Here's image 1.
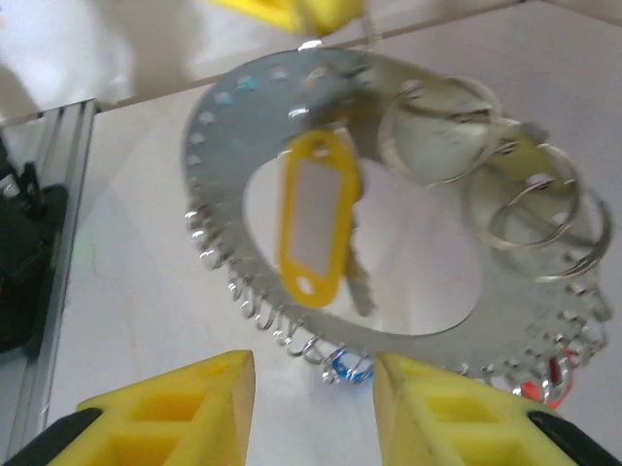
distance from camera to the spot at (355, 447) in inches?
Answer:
Roughly 7.9 inches.
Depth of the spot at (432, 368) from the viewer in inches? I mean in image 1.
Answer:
Roughly 3.2 inches.
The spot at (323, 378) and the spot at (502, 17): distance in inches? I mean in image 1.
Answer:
Roughly 24.2 inches.
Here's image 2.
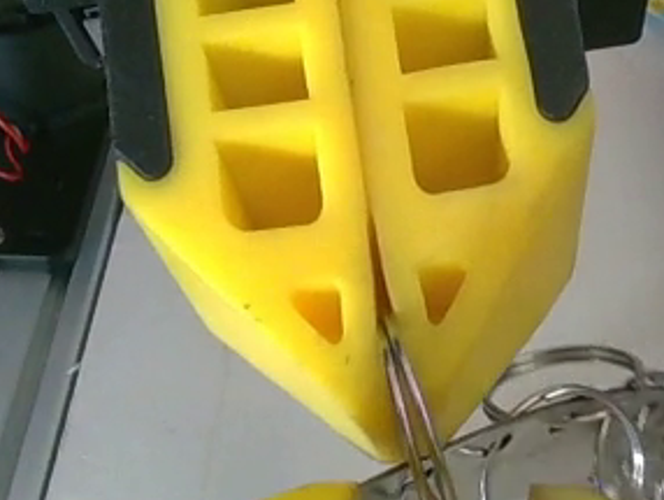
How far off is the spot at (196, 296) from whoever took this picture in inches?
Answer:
Roughly 4.0 inches.
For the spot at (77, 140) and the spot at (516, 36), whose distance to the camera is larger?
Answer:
The spot at (77, 140).
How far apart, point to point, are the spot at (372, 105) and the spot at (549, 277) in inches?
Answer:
Roughly 1.1 inches.
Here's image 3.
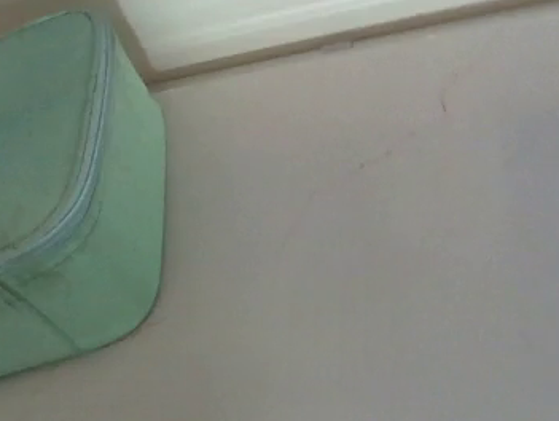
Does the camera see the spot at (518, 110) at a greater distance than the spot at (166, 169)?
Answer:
Nope.
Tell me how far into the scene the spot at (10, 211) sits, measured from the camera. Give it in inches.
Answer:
Roughly 12.2 inches.
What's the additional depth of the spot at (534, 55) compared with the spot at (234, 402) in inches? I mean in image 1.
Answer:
Roughly 15.9 inches.
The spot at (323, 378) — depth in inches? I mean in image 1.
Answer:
Roughly 8.9 inches.
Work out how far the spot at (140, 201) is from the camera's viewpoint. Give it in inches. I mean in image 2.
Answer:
Roughly 3.8 inches.
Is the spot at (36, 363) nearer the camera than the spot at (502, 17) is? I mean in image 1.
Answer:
Yep.
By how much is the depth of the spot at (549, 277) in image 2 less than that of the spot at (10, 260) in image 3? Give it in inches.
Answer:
7.7 inches.
